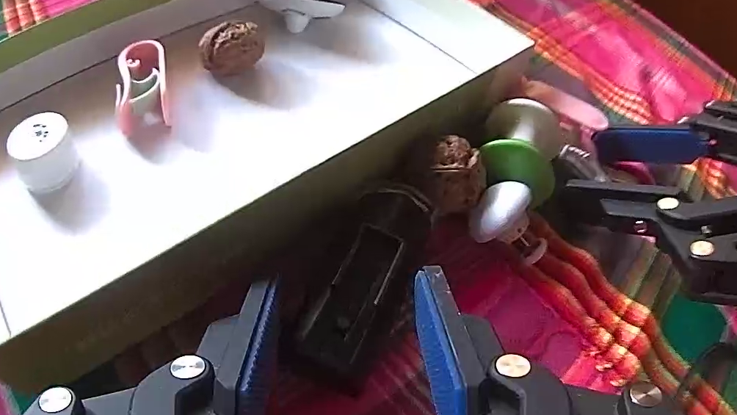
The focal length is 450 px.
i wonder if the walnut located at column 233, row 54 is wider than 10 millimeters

Yes

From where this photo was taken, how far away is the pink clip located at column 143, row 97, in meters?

0.169 meters

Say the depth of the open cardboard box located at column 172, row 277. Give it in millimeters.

109 millimeters

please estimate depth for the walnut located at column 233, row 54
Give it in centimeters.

18.9 centimeters

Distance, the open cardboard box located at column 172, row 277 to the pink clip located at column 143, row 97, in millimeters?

90 millimeters

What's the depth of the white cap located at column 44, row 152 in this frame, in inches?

5.4 inches

